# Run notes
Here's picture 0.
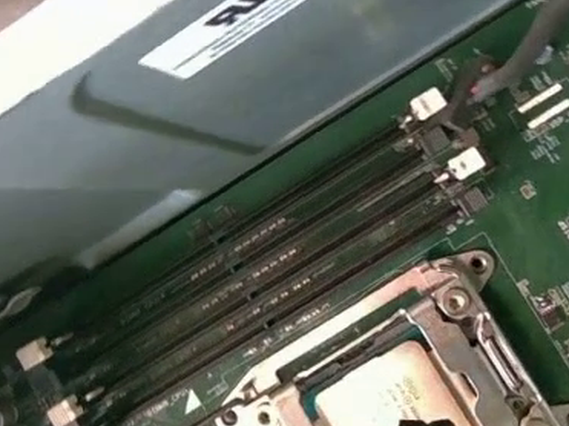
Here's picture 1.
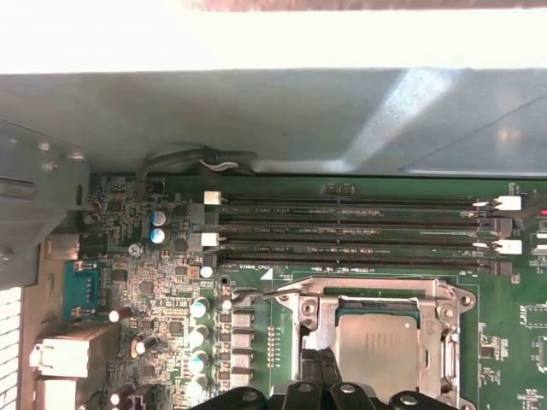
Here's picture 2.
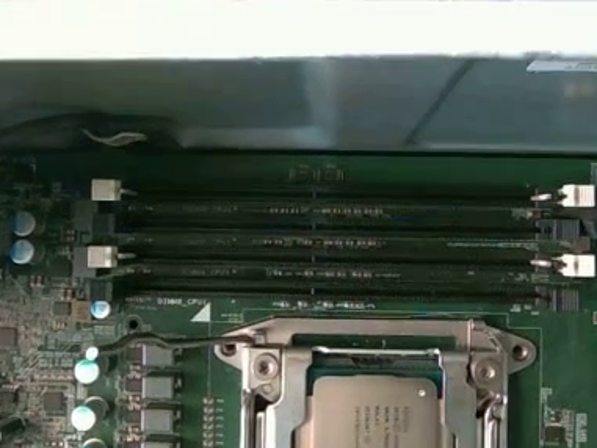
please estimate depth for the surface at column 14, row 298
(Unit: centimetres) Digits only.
20.7
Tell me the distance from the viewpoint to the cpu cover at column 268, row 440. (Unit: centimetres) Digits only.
19.3
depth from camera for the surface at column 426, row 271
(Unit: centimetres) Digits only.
19.7
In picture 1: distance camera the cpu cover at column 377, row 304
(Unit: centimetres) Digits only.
17.2
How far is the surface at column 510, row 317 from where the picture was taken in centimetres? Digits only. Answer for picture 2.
19.5
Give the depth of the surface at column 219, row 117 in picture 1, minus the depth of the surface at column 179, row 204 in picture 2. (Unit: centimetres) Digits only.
-9.5
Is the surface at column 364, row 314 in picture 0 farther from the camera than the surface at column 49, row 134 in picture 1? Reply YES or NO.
YES
